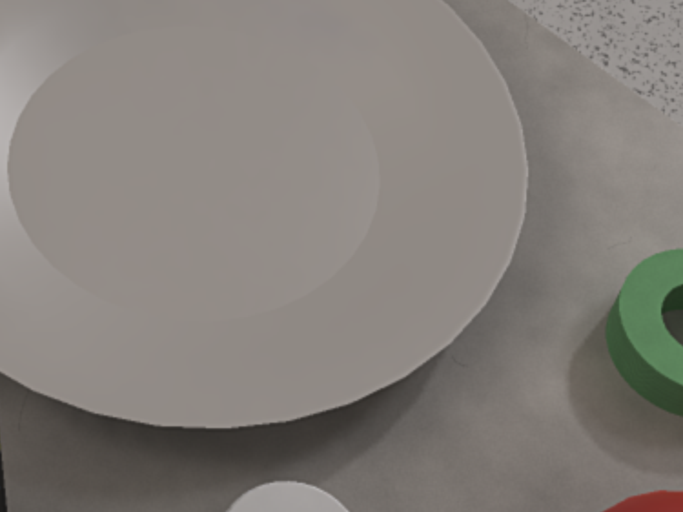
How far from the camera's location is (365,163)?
0.621 m

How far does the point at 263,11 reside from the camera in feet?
2.153

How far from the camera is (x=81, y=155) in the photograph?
23.81 inches

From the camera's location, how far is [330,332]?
56.5 centimetres

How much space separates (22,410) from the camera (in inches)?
21.34

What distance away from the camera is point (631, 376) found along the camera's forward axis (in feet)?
1.898

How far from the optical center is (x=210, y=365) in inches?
21.64

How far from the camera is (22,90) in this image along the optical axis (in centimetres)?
61.8
